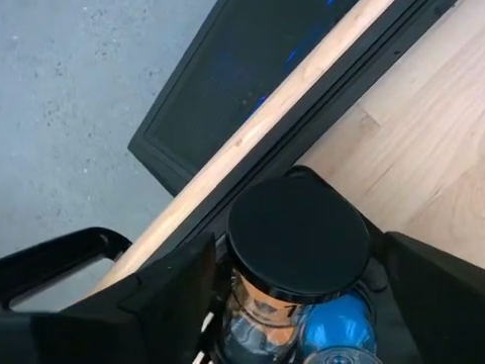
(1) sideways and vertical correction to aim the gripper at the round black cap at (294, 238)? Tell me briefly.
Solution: 2 mm left and 7 mm up, then it's aligned.
